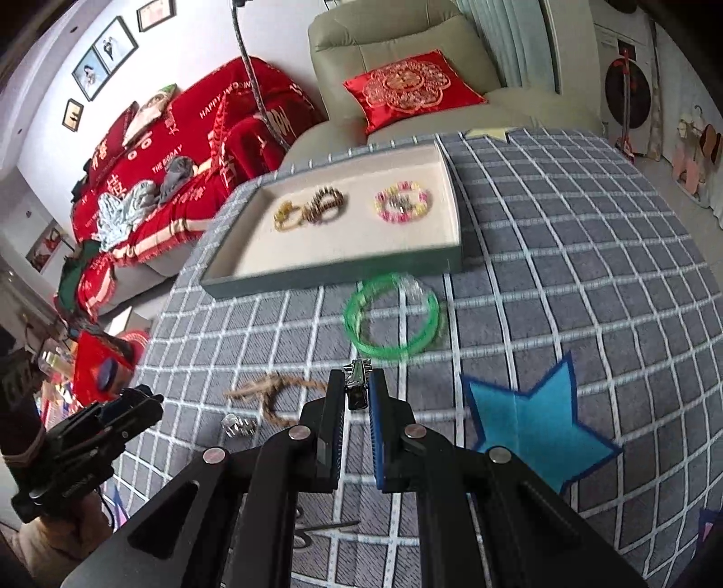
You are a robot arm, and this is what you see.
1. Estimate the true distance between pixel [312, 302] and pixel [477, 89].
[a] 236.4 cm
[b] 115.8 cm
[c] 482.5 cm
b
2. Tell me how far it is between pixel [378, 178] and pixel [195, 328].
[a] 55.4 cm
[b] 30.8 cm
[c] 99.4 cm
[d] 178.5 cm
b
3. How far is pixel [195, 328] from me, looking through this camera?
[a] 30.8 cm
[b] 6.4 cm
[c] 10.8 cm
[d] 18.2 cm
a
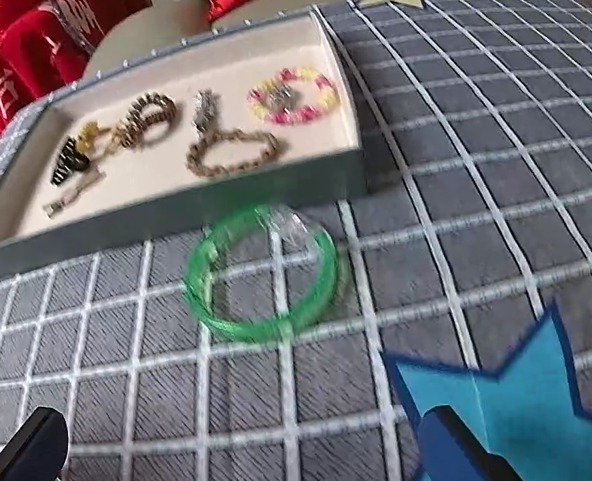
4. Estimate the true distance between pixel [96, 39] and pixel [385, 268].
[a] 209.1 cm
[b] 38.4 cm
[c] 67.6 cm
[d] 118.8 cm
d
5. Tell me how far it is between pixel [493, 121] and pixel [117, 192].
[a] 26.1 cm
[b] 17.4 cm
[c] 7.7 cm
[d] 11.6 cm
a
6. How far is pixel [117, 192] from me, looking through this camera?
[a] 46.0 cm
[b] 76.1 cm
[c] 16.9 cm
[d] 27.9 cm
d
